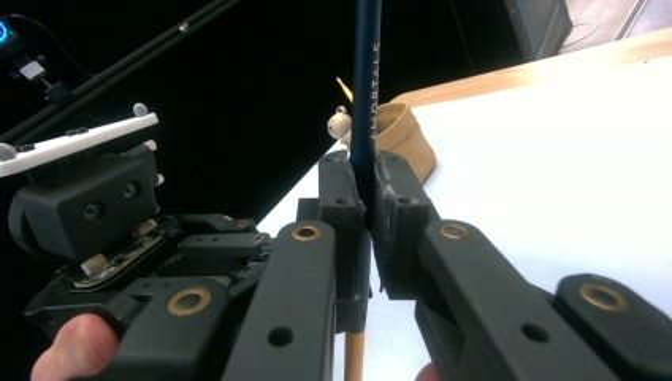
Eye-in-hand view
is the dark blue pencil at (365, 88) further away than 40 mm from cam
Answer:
yes
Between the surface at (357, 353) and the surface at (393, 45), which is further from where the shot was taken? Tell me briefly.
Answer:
The surface at (393, 45) is farther.
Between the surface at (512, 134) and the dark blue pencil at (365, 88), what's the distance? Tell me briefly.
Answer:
My estimate is 294 mm.
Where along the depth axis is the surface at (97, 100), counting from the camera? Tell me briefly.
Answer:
Close to 892 mm.
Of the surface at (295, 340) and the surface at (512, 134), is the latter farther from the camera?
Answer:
yes
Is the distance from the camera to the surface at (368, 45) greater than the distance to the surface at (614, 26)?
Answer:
no
